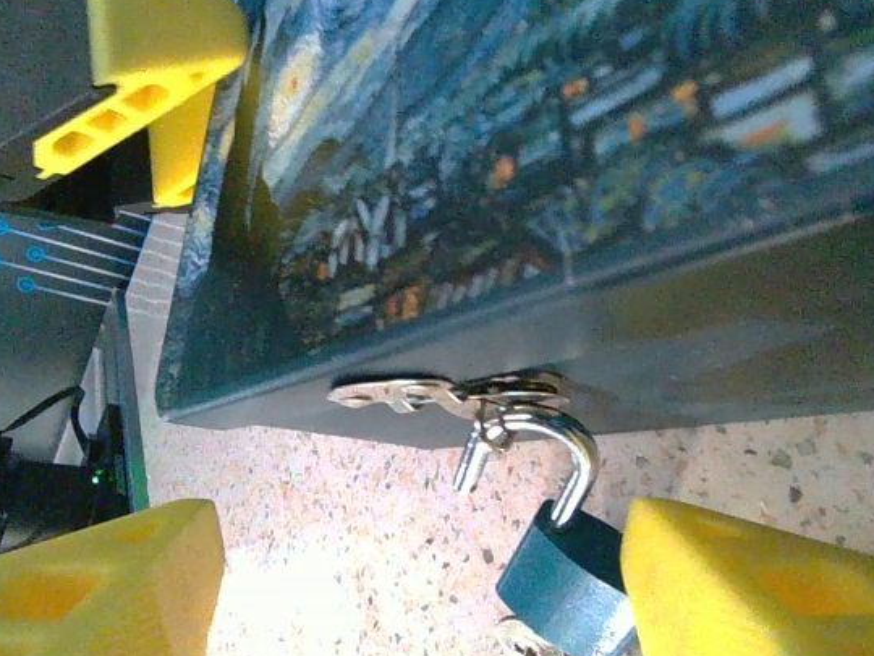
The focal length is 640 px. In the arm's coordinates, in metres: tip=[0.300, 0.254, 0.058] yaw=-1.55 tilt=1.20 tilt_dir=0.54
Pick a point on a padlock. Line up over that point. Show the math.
Padlock: at (567, 593)
Spot straight below the gripper: (556, 542)
Error right in the picture: about -0.001 m
Error up in the picture: about -0.008 m
Picture right, in the arm's axes = (cos(yaw), sin(yaw)) = (cos(-1.55), sin(-1.55)) = (0.021, -1.000)
Picture up, in the arm's axes = (-sin(yaw), cos(yaw)) = (1.000, 0.021)
Move = error right * picture right + error up * picture up = -0.001 * (0.021, -1.000) + (-0.008) * (1.000, 0.021) = (-0.008, 0.001) m
New position = tip + move = (0.300, 0.254) + (-0.008, 0.001) = (0.292, 0.255) m
Distance to move = sqrt((-0.008)^2 + 0.001^2) = 0.008 m
Already lined up (within 0.02 m)? 0.008 < 0.02, so yes
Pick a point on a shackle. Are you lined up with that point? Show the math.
Shackle: at (585, 457)
Spot straight below the gripper: (556, 542)
Error right in the picture: about 0.014 m
Error up in the picture: about 0.011 m
Picture right, in the arm's axes = (cos(yaw), sin(yaw)) = (cos(-1.55), sin(-1.55)) = (0.021, -1.000)
Picture up, in the arm's axes = (-sin(yaw), cos(yaw)) = (1.000, 0.021)
Move = error right * picture right + error up * picture up = 0.014 * (0.021, -1.000) + 0.011 * (1.000, 0.021) = (0.011, -0.014) m
New position = tip + move = (0.300, 0.254) + (0.011, -0.014) = (0.311, 0.240) m
Distance to move = sqrt(0.011^2 + (-0.014)^2) = 0.018 m
Lined up (within 0.02 m)? 0.018 < 0.02, so yes
